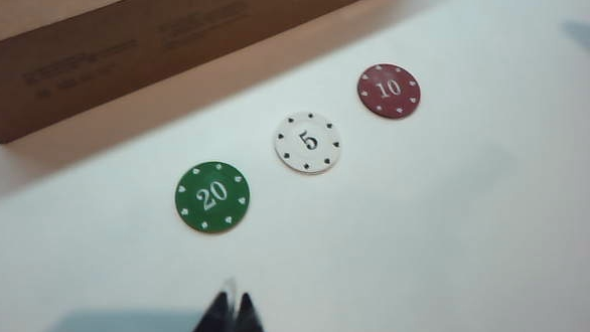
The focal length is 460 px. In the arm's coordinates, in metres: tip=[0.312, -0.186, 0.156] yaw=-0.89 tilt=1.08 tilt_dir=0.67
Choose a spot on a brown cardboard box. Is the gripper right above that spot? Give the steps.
Brown cardboard box: pixel (77, 12)
Spot straight below the gripper: below the image
Gap right in the image ≈ -0.082 m
Gap up in the image ≈ 0.133 m
Image right, in the arm's axes = (cos(yaw), sin(yaw)) = (cos(-0.89), sin(-0.89)) = (0.629, -0.777)
Image up, in the arm's axes = (-sin(yaw), cos(yaw)) = (0.777, 0.629)
Move = gap right × image right + gap up × image up = -0.082 × (0.629, -0.777) + 0.133 × (0.777, 0.629) = (0.052, 0.147) m
New position = tip + move = (0.312, -0.186) + (0.052, 0.147) = (0.364, -0.039) m
Length of the move = √(0.052² + 0.147²) = 0.156 m
Lined up (within 0.02 m)? 0.156 ≥ 0.02, so no
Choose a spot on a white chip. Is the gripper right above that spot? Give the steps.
White chip: pixel (306, 138)
Spot straight below the gripper: below the image
Gap right in the image ≈ 0.028 m
Gap up in the image ≈ 0.117 m
Image right, in the arm's axes = (cos(yaw), sin(yaw)) = (cos(-0.89), sin(-0.89)) = (0.629, -0.777)
Image up, in the arm's axes = (-sin(yaw), cos(yaw)) = (0.777, 0.629)
Move = gap right × image right + gap up × image up = 0.028 × (0.629, -0.777) + 0.117 × (0.777, 0.629) = (0.109, 0.052) m
New position = tip + move = (0.312, -0.186) + (0.109, 0.052) = (0.421, -0.134) m
Length of the move = √(0.109² + 0.052²) = 0.121 m
Lined up (within 0.02 m)? 0.121 ≥ 0.02, so no
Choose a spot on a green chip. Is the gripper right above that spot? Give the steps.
Green chip: pixel (212, 192)
Spot straight below the gripper: below the image
Gap right in the image ≈ -0.021 m
Gap up in the image ≈ 0.081 m
Image right, in the arm's axes = (cos(yaw), sin(yaw)) = (cos(-0.89), sin(-0.89)) = (0.629, -0.777)
Image up, in the arm's axes = (-sin(yaw), cos(yaw)) = (0.777, 0.629)
Move = gap right × image right + gap up × image up = -0.021 × (0.629, -0.777) + 0.081 × (0.777, 0.629) = (0.050, 0.067) m
New position = tip + move = (0.312, -0.186) + (0.050, 0.067) = (0.362, -0.119) m
Length of the move = √(0.050² + 0.067²) = 0.084 m
Lined up (within 0.02 m)? 0.084 ≥ 0.02, so no
